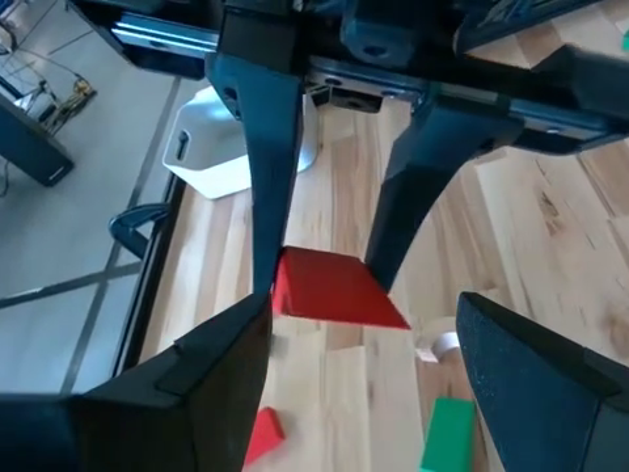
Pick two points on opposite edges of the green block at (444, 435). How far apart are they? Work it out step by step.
True span ≈ 3.0 cm
Opposite edges: (428, 434), (471, 439)
Apparent span = √((471 - 428)² + (439 - 434)²) = 43 px
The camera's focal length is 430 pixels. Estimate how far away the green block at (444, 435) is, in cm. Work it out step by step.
Distance from the camera = focal length × true span / apparent span = 430 × 3.0 / 43 = 30.0 cm
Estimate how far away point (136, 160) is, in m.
2.772
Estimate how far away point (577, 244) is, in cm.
35.7
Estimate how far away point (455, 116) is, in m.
0.117
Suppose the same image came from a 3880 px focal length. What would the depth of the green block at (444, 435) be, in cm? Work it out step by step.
Distance from the camera = focal length × true span / apparent span = 3880 × 3.0 / 43 = 270.7 cm
